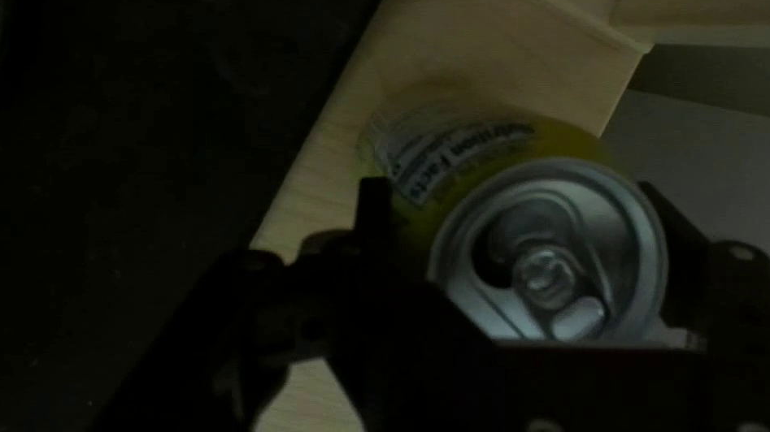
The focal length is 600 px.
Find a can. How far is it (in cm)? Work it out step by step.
Location: (528, 227)
Opposite edges: (394, 189), (666, 271)
Apparent span = √((666 - 394)² + (271 - 189)²) = 284 px
Physical span ≈ 6.4 cm
Distance = focal length × physical span / apparent span = 600 × 6.4 / 284 = 13.5 cm
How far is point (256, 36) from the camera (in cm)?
21.6
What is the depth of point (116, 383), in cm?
23.5
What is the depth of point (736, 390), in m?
0.076
